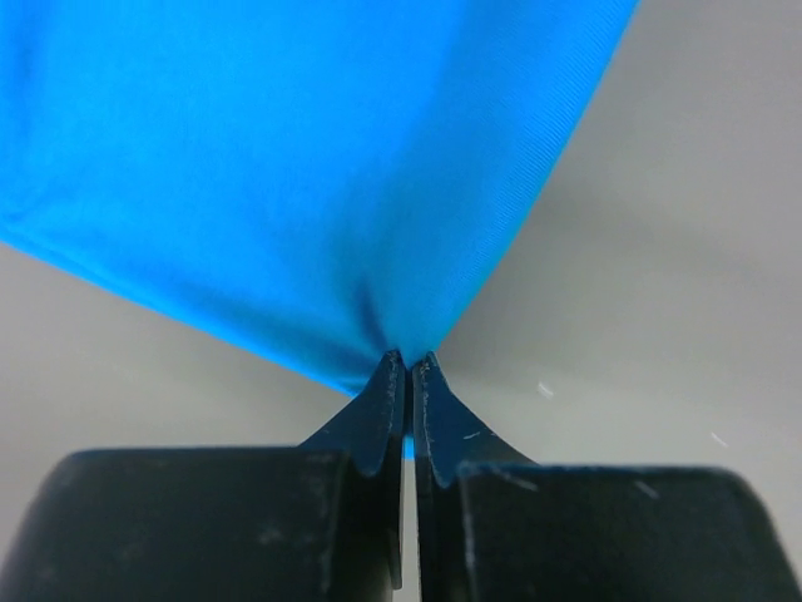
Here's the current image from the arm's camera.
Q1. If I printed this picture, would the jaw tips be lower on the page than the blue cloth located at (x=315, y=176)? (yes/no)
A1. Yes.

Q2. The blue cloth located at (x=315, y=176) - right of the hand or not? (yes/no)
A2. No.

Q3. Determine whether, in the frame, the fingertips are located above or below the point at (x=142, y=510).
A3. Above.

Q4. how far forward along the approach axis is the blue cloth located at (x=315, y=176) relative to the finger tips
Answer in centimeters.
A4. 3 cm.

